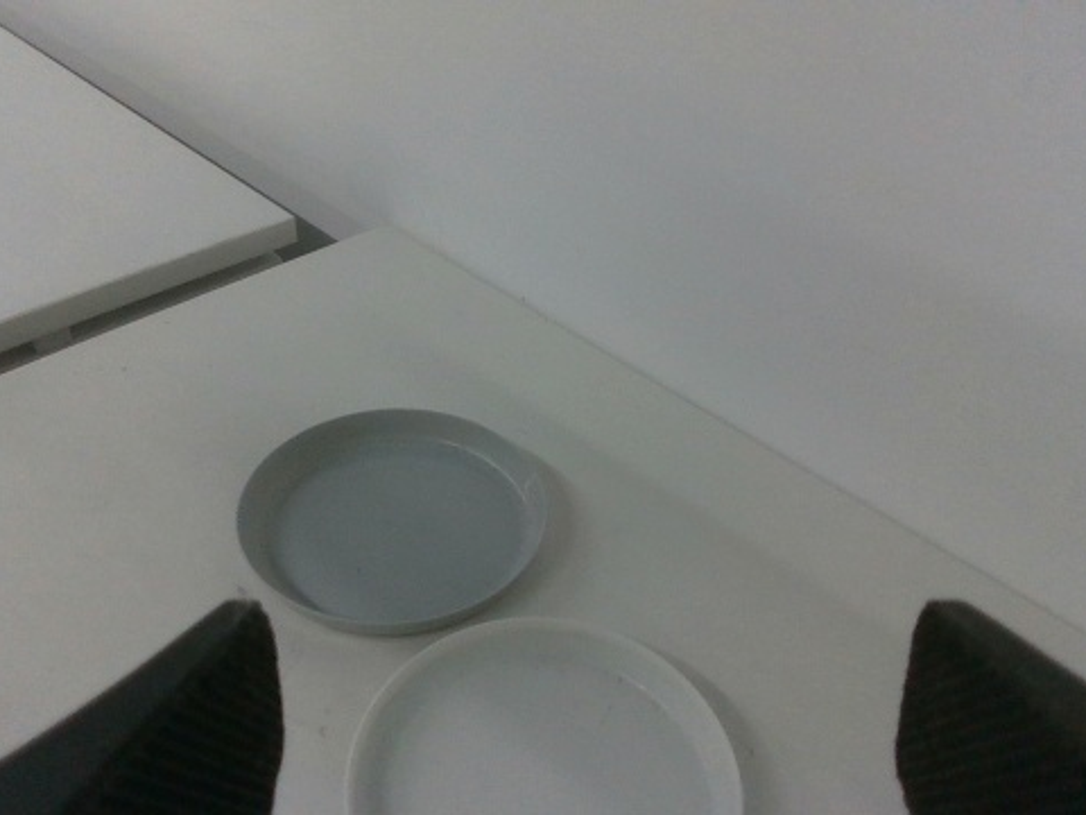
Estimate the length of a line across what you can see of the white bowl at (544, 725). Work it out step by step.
Actual size ≈ 17.8 cm
Opposite edges: (365, 716), (716, 716)
Apparent size = 716 - 365 = 351 px
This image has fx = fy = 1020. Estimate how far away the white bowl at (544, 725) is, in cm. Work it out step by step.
Distance from the camera = focal length · actual size / apparent size = 1020 · 17.8 / 351 = 51.7 cm
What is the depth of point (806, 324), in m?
0.646
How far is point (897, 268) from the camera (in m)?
0.581
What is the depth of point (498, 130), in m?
0.775
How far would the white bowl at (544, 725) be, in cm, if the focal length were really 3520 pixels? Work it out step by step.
Distance from the camera = focal length · actual size / apparent size = 3520 · 17.8 / 351 = 178.5 cm
